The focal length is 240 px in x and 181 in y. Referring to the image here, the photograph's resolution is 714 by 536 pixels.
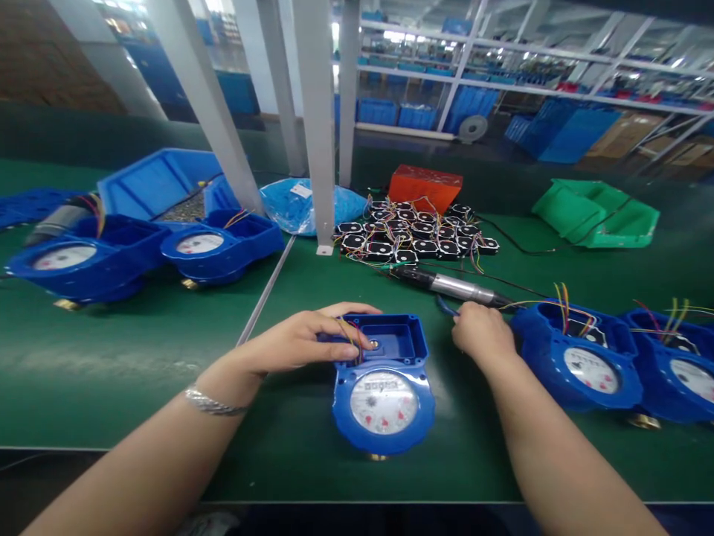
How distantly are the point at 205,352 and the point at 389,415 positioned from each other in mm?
249

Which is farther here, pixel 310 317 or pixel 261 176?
pixel 261 176

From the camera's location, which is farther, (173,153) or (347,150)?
(347,150)

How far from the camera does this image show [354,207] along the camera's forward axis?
518 mm

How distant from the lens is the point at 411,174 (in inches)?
21.77

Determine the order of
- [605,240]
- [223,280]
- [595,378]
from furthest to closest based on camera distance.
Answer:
1. [605,240]
2. [223,280]
3. [595,378]

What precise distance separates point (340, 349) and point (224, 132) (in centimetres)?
38.7

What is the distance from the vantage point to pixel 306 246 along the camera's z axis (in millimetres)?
476

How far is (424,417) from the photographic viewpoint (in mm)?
186

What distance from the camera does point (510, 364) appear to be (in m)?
0.24

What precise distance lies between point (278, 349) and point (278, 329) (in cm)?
2.2

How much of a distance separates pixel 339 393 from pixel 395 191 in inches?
21.67

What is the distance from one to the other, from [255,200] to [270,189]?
0.07 meters

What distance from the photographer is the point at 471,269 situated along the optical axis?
1.475 ft

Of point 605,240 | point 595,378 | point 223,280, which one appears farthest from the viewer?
point 605,240

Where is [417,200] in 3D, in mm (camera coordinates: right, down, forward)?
(150, -219, 570)

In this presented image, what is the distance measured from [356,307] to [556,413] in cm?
23.1

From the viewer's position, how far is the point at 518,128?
3842 millimetres

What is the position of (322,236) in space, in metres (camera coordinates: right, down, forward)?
(-0.063, -0.078, 0.449)

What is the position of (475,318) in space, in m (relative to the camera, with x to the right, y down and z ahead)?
(0.148, 0.083, 0.281)

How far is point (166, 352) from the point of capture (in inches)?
12.16

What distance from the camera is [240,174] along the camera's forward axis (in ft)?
1.28
